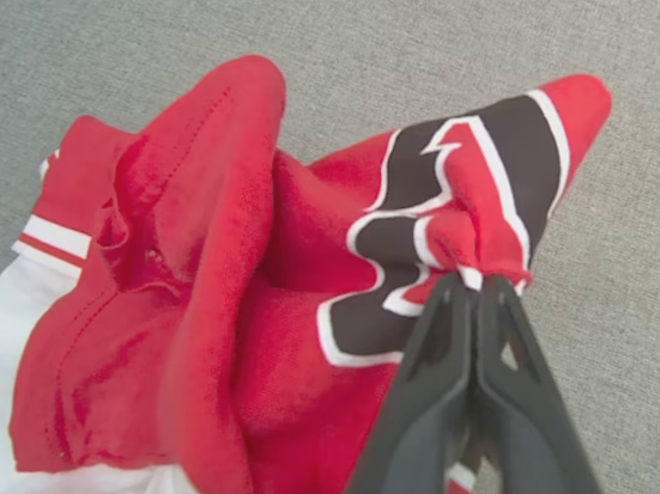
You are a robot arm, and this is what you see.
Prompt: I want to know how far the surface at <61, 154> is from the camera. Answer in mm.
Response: around 262 mm

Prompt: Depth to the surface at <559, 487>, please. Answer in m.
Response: around 0.063 m

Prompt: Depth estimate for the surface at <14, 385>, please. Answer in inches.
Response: around 8.8 in

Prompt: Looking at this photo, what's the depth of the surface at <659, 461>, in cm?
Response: around 20.6 cm

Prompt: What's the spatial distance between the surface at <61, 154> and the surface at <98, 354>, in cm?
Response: around 9.8 cm

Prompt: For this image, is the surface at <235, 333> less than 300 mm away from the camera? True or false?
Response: true

